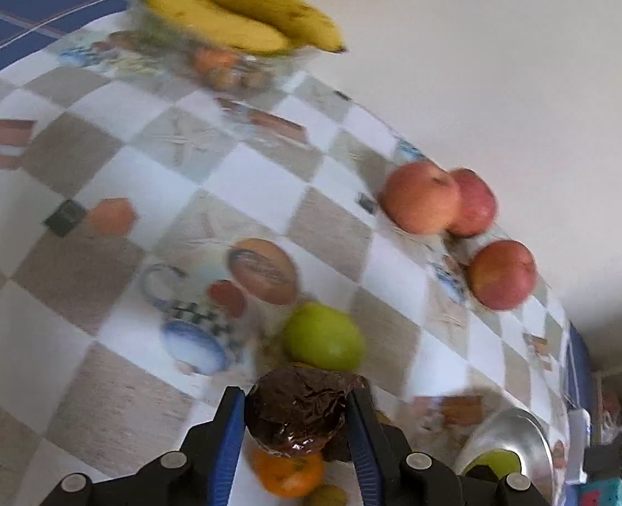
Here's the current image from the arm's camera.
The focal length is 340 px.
closer to viewer the spot at pixel [95, 444] vs the spot at pixel [474, 331]: the spot at pixel [95, 444]
true distance the spot at pixel [72, 321] to the spot at pixel [196, 60]: 242 millimetres
the spot at pixel [72, 321] distance to camera: 144 millimetres
camera range to the spot at pixel [196, 60]: 261 millimetres
the spot at pixel [367, 282] vs the spot at pixel [192, 195] nearer camera: the spot at pixel [192, 195]
depth reading for the spot at pixel [119, 168]: 195 millimetres
the spot at pixel [95, 444] → the spot at pixel [192, 195] length: 160 millimetres
